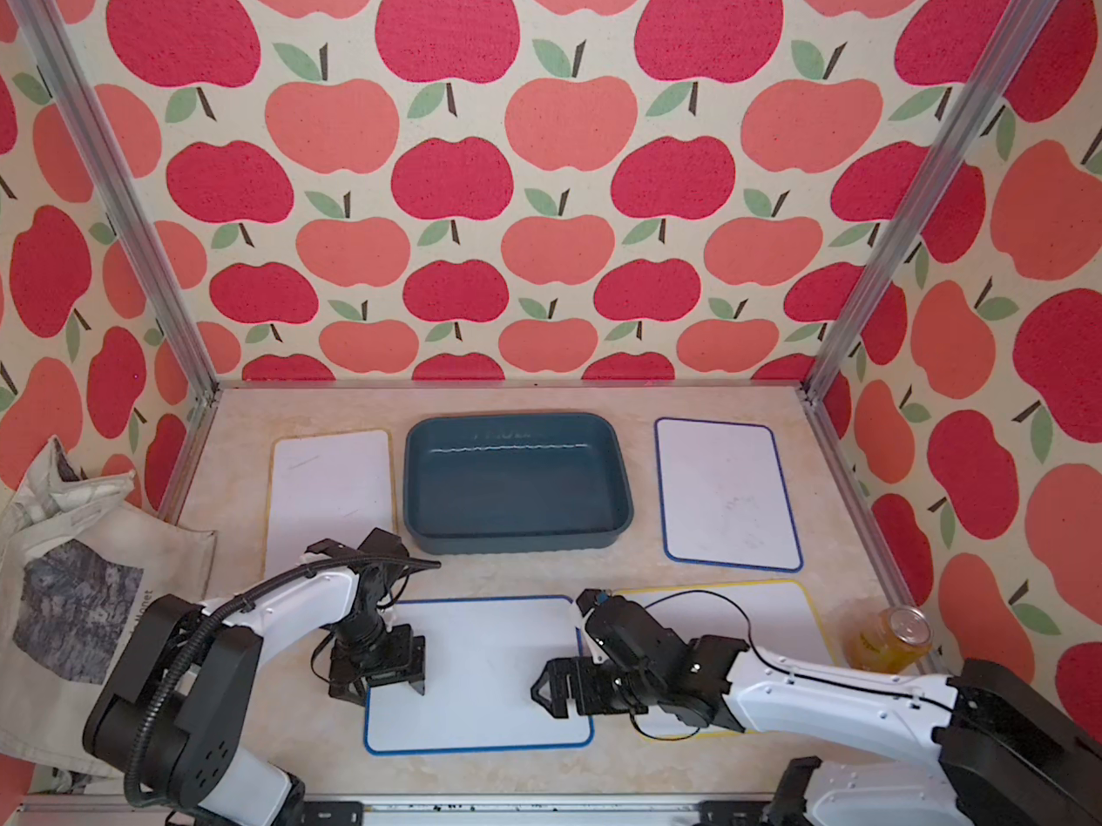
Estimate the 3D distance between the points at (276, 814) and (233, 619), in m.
0.274
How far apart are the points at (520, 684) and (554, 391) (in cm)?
56.7
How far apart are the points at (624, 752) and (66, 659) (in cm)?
71.3
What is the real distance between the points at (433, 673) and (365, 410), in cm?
51.0
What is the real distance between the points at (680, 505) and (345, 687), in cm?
59.8
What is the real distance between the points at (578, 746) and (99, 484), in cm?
70.9
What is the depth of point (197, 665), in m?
0.504
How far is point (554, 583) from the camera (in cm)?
97.1
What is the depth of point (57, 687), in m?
0.788
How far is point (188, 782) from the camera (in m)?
0.437
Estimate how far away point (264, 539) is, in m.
1.013
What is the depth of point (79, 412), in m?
0.900
